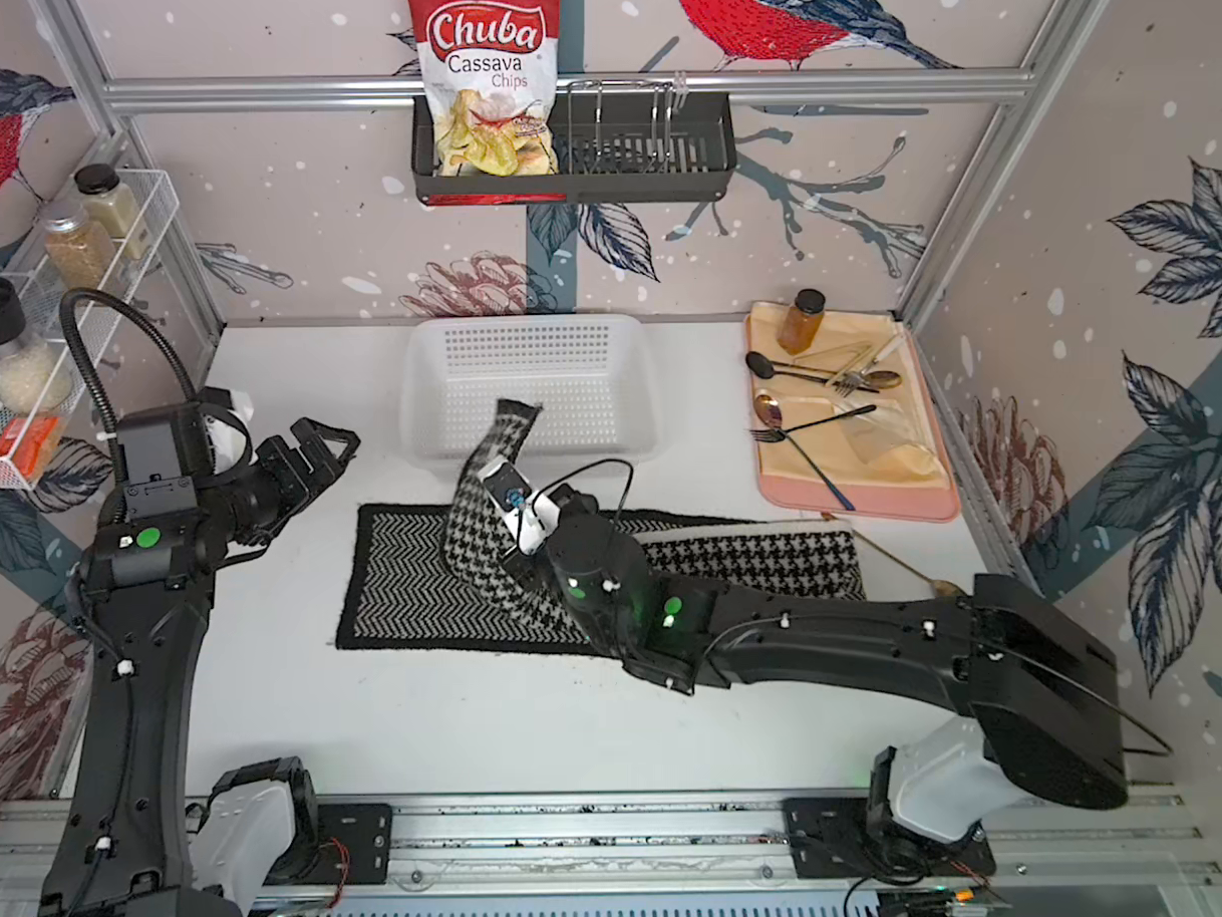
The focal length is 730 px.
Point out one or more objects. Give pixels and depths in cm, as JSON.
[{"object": "pink plastic tray", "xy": [859, 429], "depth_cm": 107.9}, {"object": "iridescent spoon on tray", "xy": [876, 376], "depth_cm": 113.7}, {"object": "beige cutting board", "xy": [855, 403], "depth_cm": 110.9}, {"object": "copper spoon on tray", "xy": [766, 407], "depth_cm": 108.9}, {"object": "black spoon on tray", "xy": [759, 363], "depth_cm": 115.3}, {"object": "amber bottle on tray", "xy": [799, 327], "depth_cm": 114.6}]
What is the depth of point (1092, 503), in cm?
88.1
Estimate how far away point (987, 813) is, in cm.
55.2
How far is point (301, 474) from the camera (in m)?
0.661
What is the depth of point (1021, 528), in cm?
100.9
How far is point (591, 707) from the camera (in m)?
0.855
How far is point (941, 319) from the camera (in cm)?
120.5
